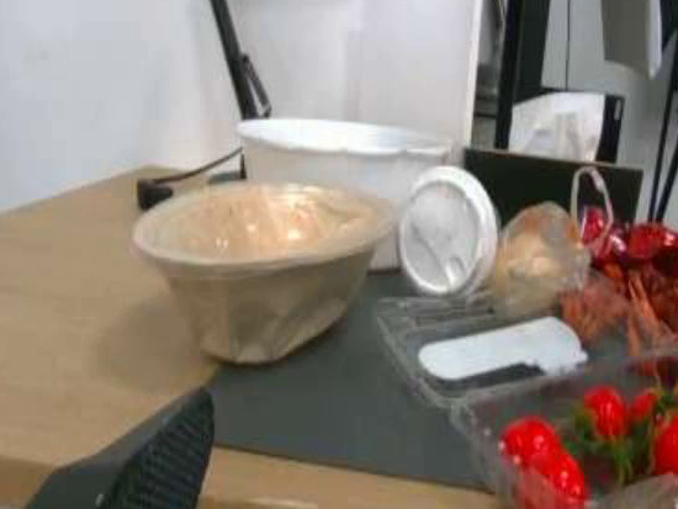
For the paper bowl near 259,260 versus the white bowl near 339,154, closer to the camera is the paper bowl.
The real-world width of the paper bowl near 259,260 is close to 118 millimeters.
